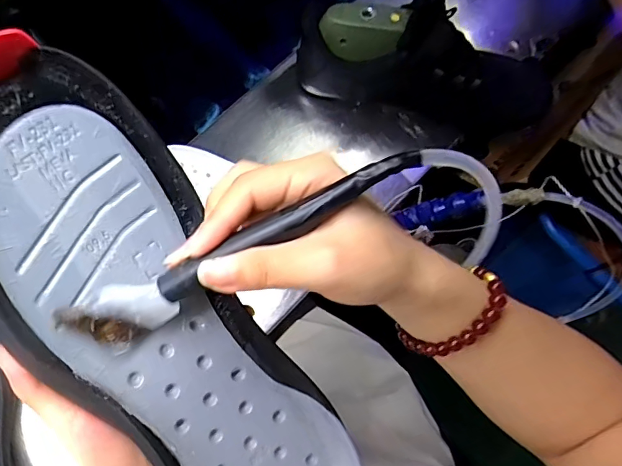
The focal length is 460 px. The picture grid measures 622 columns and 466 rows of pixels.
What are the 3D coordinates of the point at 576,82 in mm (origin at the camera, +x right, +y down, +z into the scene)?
(369, -212, 776)

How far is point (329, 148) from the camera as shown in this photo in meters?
0.620

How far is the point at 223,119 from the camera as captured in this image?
60.6 cm

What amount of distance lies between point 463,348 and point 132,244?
185 millimetres

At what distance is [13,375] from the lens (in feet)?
0.651

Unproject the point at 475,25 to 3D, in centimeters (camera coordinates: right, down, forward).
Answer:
(20.7, -27.2, 69.7)

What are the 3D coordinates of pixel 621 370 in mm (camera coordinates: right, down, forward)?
(173, 81, 300)

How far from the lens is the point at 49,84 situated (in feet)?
0.653

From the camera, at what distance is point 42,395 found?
0.669ft

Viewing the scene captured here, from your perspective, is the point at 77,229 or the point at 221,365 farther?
the point at 221,365

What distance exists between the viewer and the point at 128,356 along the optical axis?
226 millimetres

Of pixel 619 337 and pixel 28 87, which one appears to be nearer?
pixel 28 87

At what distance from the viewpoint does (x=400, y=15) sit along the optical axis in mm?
521

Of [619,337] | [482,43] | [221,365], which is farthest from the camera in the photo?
[619,337]

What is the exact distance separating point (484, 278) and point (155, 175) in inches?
7.19

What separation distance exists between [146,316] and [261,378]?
80 mm

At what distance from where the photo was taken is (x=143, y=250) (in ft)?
0.769

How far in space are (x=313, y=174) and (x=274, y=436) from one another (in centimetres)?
15.8

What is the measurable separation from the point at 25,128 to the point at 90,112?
3.1 cm

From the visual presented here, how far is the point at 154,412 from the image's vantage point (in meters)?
0.229

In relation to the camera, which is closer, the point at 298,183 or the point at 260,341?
the point at 298,183

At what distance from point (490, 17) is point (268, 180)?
582 millimetres

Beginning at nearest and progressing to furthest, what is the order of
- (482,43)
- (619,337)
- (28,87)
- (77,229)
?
(28,87)
(77,229)
(482,43)
(619,337)
